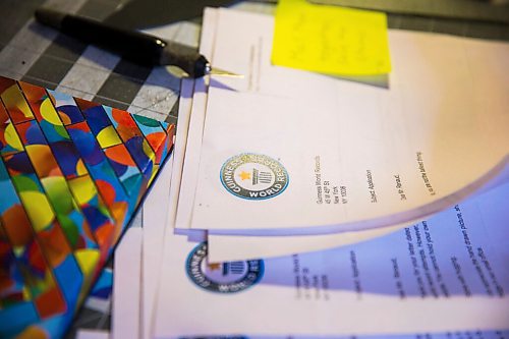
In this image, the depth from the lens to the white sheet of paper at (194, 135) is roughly 58.6 cm.
